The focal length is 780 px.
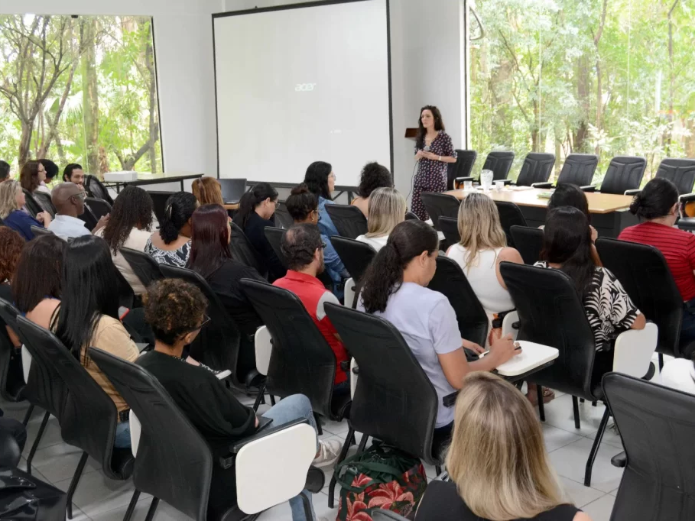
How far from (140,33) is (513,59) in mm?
5619

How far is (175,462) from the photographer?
2561 millimetres

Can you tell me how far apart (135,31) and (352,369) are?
9.80 m

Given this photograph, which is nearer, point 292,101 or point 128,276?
point 128,276

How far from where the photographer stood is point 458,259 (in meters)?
4.14

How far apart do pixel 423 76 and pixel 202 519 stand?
8770 millimetres

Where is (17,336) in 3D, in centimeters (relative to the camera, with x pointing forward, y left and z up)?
(366, 157, -36)

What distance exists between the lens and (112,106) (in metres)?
11.8

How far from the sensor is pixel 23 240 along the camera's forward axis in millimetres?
4116

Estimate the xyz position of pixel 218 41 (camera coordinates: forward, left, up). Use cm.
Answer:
(1166, 195, 330)

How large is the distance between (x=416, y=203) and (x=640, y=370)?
209 inches

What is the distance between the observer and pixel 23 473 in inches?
105

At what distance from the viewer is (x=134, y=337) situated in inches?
181

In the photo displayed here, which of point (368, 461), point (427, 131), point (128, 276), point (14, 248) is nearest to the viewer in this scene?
point (368, 461)

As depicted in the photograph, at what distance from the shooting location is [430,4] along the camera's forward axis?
1020cm

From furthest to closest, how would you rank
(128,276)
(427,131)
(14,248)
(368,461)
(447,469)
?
(427,131), (128,276), (14,248), (368,461), (447,469)

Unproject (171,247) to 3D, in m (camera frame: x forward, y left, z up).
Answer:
(4.69, 1.07, 0.08)

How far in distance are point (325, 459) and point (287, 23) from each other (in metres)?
8.44

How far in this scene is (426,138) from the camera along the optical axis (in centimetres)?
851

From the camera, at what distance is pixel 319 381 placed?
341 cm

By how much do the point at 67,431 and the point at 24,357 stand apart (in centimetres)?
69

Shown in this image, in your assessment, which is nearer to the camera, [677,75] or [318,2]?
[677,75]
